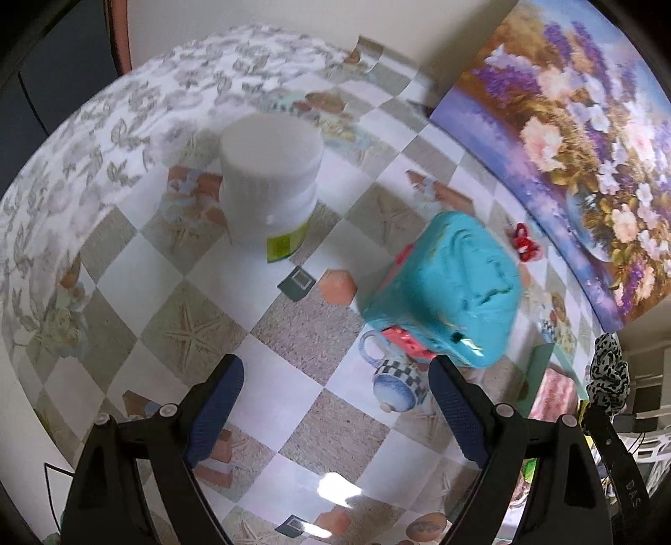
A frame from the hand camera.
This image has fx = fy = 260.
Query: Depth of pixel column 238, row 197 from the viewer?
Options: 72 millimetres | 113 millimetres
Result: 113 millimetres
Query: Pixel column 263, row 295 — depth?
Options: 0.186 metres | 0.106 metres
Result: 0.186 metres
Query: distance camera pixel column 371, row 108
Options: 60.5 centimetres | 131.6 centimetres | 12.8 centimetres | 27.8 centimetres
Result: 27.8 centimetres
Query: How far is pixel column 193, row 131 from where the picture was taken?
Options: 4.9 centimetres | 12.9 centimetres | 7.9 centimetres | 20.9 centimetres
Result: 20.9 centimetres
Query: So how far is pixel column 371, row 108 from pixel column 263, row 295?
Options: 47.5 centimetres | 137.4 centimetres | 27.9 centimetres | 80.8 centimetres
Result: 27.9 centimetres
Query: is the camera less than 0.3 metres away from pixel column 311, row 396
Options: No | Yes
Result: Yes
